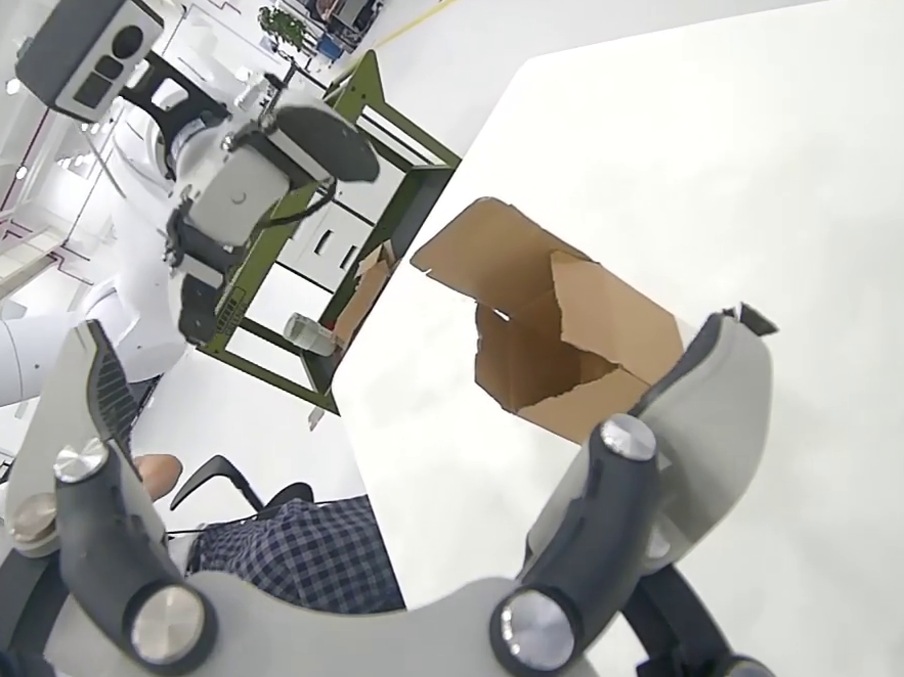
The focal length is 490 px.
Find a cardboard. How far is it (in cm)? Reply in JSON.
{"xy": [573, 320], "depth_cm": 27.2}
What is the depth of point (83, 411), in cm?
9.0
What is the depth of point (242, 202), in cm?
27.7
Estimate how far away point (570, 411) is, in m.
0.306
